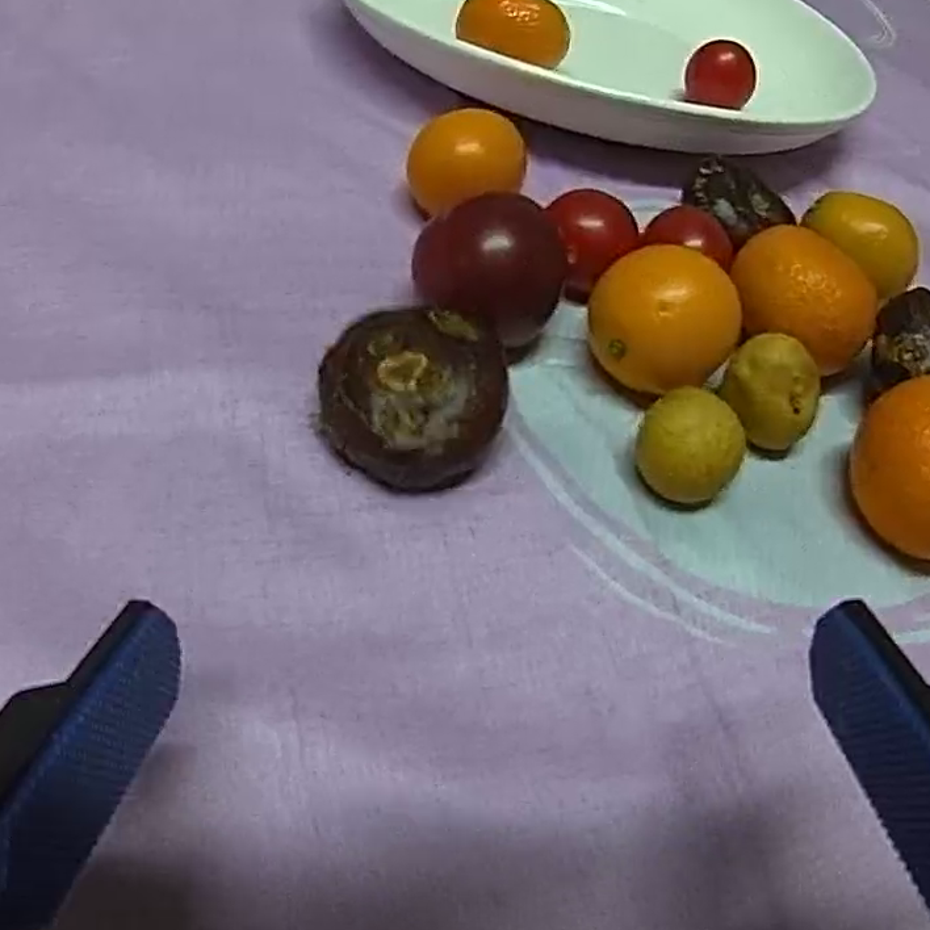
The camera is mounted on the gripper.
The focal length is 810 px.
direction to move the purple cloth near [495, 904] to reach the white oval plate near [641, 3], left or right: right
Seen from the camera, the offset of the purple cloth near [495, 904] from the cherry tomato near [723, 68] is 9.2 cm left, 21.2 cm down and 18.4 cm back.
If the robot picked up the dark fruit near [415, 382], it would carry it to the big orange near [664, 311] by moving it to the right in the frame.
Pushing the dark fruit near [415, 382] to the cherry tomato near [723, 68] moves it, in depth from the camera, farther
